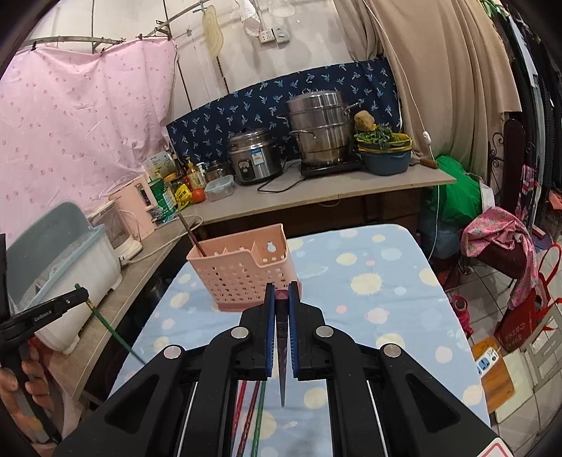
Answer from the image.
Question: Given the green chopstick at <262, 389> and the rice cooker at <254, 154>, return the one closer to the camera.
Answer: the green chopstick

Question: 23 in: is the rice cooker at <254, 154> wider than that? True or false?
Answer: false

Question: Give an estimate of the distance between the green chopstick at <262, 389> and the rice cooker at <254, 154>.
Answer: 956 mm

